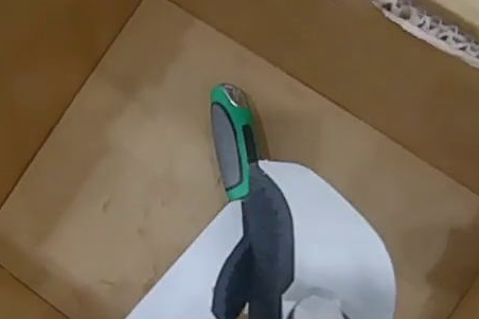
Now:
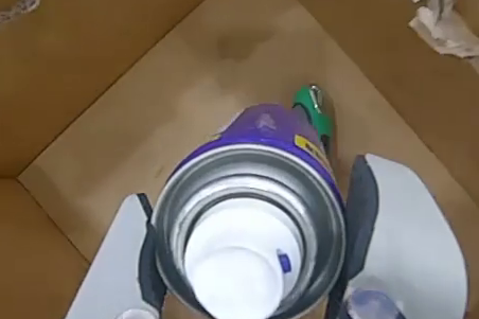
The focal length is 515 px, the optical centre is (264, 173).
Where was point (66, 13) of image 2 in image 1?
out of view
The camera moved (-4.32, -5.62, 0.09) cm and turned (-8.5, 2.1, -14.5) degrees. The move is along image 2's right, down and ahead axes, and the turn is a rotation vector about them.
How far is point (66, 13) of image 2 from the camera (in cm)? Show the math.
In image 1: out of view, so can't triangulate
Estimated depth: about 23.9 cm
